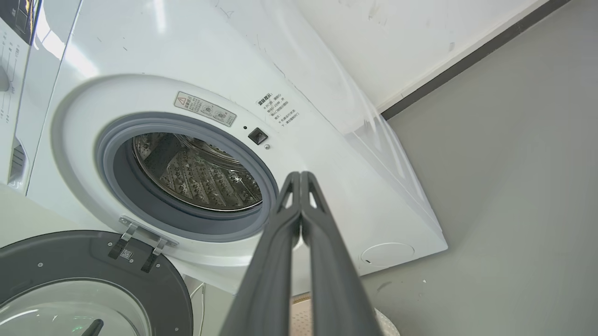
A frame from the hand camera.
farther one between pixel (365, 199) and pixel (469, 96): Pixel (469, 96)
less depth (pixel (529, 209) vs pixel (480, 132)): Pixel (529, 209)
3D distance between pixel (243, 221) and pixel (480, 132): 67.8cm
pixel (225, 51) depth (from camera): 25.2cm
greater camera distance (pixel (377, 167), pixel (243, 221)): Pixel (243, 221)
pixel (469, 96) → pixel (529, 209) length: 42.4cm
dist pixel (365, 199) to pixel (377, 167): 6.3cm
